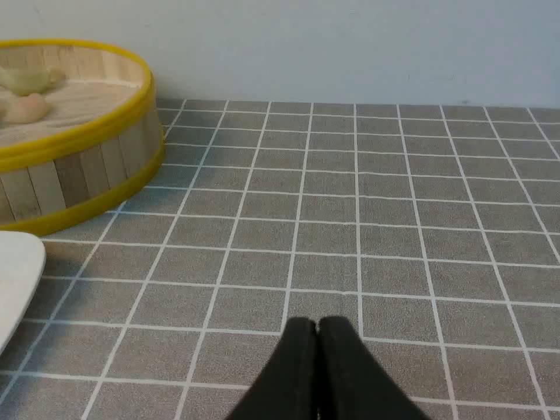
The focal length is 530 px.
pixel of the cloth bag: cloth bag not found
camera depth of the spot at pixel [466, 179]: 45.4 centimetres
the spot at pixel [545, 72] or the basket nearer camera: the basket
